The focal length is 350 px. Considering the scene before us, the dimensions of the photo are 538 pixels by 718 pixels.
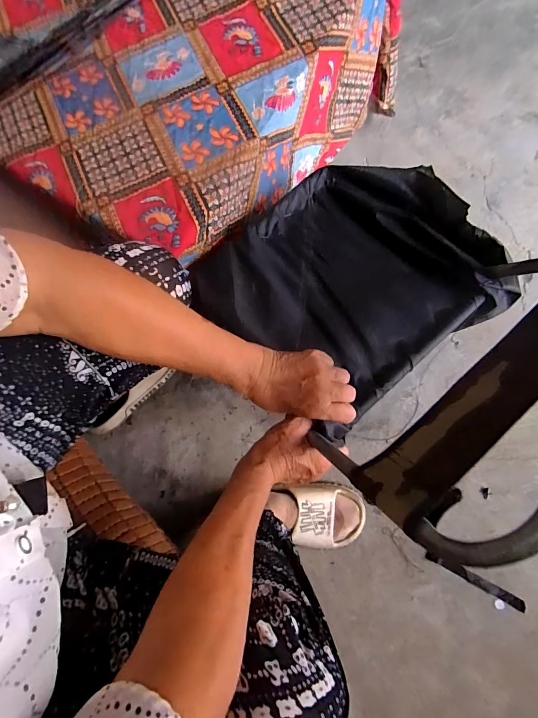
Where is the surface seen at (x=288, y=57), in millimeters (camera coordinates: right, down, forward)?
(27, -426, 495)

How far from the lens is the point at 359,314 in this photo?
0.468m

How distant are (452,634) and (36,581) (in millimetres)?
641

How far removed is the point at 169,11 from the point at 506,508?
3.176 ft

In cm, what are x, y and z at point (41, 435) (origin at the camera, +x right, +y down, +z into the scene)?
(-24.1, 8.1, 37.1)

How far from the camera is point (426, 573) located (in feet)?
1.961

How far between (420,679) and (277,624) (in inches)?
18.12

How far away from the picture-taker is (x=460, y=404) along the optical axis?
0.974 feet

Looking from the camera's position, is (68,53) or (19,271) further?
(68,53)

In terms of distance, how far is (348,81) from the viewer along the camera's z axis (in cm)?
60.3

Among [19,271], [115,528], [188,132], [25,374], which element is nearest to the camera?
[19,271]

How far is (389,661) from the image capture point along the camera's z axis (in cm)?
56.1

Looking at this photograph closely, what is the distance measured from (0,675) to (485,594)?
68.3cm

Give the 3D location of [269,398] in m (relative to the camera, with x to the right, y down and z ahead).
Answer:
(0.000, 0.043, 0.377)

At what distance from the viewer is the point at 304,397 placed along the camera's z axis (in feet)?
1.205

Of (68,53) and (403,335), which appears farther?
(68,53)

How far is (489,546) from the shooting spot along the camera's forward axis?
0.185 meters

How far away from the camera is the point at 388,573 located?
0.603 m

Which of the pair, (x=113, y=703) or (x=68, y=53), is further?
(x=68, y=53)

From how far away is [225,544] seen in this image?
11.22 inches

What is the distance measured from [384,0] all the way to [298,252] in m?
0.451

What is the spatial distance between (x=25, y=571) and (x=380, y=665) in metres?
0.588

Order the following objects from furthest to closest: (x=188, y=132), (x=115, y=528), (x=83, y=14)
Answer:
1. (x=83, y=14)
2. (x=188, y=132)
3. (x=115, y=528)
